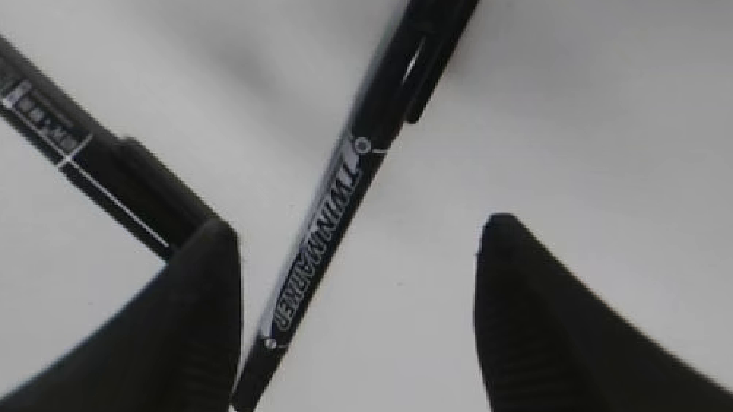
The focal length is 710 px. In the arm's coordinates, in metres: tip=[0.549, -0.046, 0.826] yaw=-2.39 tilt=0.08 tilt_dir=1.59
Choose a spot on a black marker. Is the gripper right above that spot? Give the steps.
Black marker: at (368, 164)
Where the gripper would land: (370, 139)
Error right in the image: about 0.000 m
Error up in the image: about -0.006 m
Image right, in the arm's axes = (cos(yaw), sin(yaw)) = (cos(-2.39), sin(-2.39)) = (-0.731, -0.683)
Image up, in the arm's axes = (-sin(yaw), cos(yaw)) = (0.683, -0.731)
Move = error right * image right + error up * image up = 0.000 * (-0.731, -0.683) + (-0.006) * (0.683, -0.731) = (-0.004, 0.004) m
Goal = tip + move = (0.549, -0.046) + (-0.004, 0.004) = (0.545, -0.042) m
Distance to move = sqrt((-0.004)^2 + 0.004^2) = 0.006 m
Lined up (within 0.02 m)? 0.006 < 0.02, so yes
